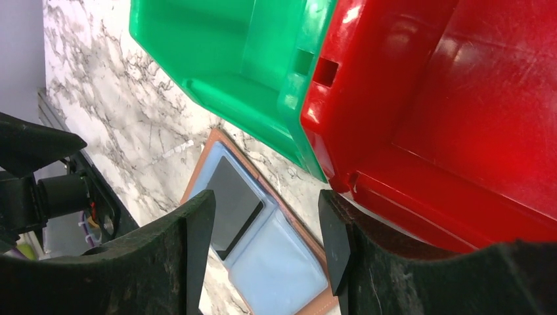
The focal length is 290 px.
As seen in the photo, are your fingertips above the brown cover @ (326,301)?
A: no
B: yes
B

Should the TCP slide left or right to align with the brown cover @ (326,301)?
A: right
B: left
A

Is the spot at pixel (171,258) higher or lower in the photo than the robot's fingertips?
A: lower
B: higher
A

